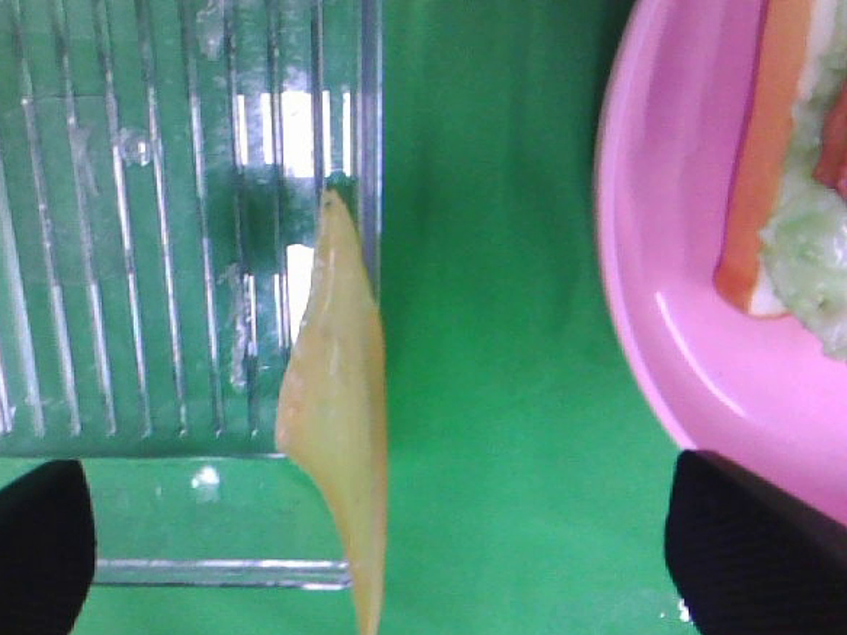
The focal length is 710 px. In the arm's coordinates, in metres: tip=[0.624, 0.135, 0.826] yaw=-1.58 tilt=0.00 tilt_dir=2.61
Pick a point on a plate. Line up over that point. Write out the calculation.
Plate: at (746, 388)
Where the gripper would land: (376, 397)
Gap right in the picture ~ 0.105 m
Gap up in the picture ~ -0.016 m
Picture right, in the arm's axes = (cos(yaw), sin(yaw)) = (cos(-1.58), sin(-1.58)) = (-0.009, -1.000)
Picture up, in the arm's axes = (-sin(yaw), cos(yaw)) = (1.000, -0.009)
Move = gap right * picture right + gap up * picture up = 0.105 * (-0.009, -1.000) + (-0.016) * (1.000, -0.009) = (-0.017, -0.105) m
New position = tip + move = (0.624, 0.135) + (-0.017, -0.105) = (0.607, 0.030) m
Length of the move = sqrt((-0.017)**2 + (-0.105)**2) = 0.106 m
Lined up before the move (within 0.02 m)? 0.106 >= 0.02, so no
